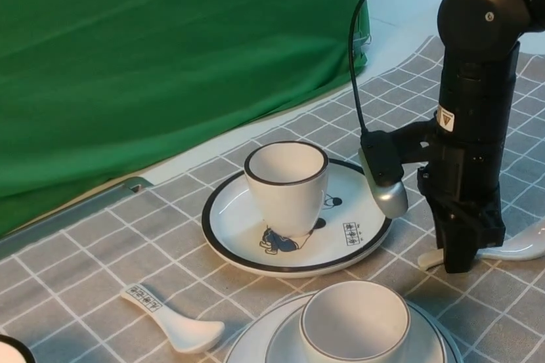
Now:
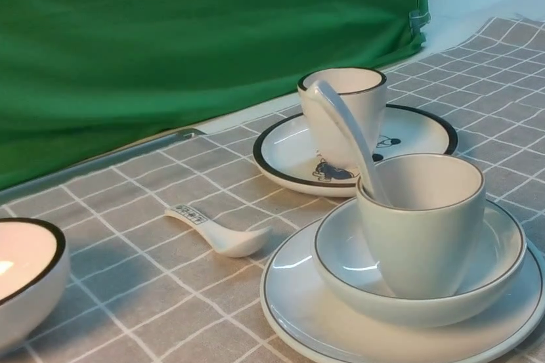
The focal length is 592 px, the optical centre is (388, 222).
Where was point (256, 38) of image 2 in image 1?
[199, 81]
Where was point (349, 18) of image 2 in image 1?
[292, 49]
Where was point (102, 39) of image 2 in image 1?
[45, 105]
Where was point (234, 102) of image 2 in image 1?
[179, 145]
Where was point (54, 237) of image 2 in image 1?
[24, 359]
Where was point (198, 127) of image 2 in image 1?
[144, 175]
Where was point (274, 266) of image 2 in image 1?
out of view
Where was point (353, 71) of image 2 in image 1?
[297, 147]
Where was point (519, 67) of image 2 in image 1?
hidden
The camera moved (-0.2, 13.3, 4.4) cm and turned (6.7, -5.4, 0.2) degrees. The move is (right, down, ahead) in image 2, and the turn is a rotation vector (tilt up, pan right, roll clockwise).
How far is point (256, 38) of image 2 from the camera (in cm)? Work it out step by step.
Match in image 1: (199, 81)
Lens distortion: small
Corrected for the turn = (199, 81) rotated by (-6.7, 5.4, -0.2) degrees = (262, 156)
Parallax in y = 156 − 38 = 118 px
Pixels from centre = 156 − 222 = -66 px
Depth = (focal length × move down − pixels from centre × move ahead) ÷ parallax = (592 × 13.3 − (-66) × 4.4) ÷ 118 = (7873.6 − (-290.4)) ÷ 118 = 8164 ÷ 118 = 69.2 cm
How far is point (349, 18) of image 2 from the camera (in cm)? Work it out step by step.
Match in image 1: (292, 49)
Lens distortion: small
Corrected for the turn = (292, 49) rotated by (-6.7, 5.4, -0.2) degrees = (350, 124)
Parallax in y = 124 − 18 = 106 px
Pixels from centre = 124 − 222 = -98 px
Depth = (focal length × move down − pixels from centre × move ahead) ÷ parallax = (592 × 13.3 − (-98) × 4.4) ÷ 106 = (7873.6 − (-431.2)) ÷ 106 = 8304.8 ÷ 106 = 78.3 cm
